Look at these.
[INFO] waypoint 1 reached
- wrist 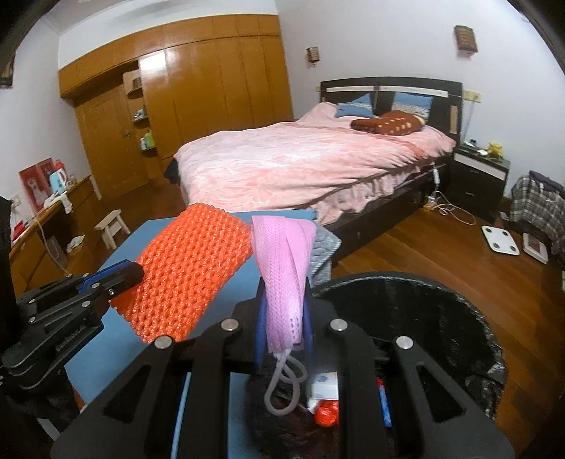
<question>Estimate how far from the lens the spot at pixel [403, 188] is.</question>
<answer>1138 mm.</answer>
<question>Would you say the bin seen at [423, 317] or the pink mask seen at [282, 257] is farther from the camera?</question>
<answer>The bin.</answer>
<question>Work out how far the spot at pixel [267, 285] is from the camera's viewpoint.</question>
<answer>107 mm.</answer>
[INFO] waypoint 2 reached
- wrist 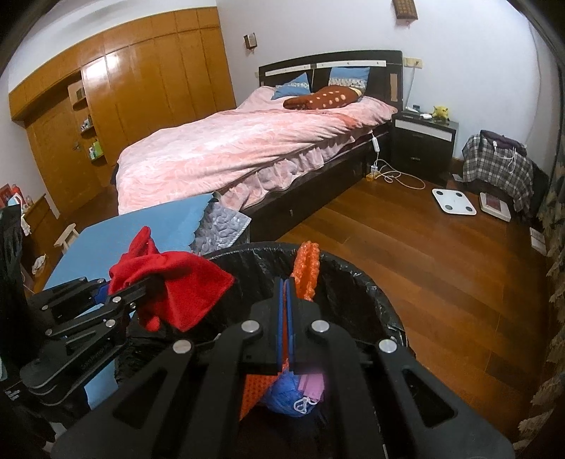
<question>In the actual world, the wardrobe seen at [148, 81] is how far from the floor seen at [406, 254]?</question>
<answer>3533 mm.</answer>
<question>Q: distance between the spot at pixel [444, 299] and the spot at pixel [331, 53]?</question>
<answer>2238 mm.</answer>
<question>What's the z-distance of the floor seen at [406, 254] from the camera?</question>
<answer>894 mm.</answer>
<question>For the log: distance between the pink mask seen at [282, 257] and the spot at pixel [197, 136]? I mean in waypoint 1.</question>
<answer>3251 mm.</answer>
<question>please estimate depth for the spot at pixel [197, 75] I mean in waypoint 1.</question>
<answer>2302 mm.</answer>
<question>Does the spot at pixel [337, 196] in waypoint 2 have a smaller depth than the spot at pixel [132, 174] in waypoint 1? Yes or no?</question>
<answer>Yes.</answer>
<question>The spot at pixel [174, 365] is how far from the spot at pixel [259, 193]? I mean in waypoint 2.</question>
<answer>915 mm.</answer>
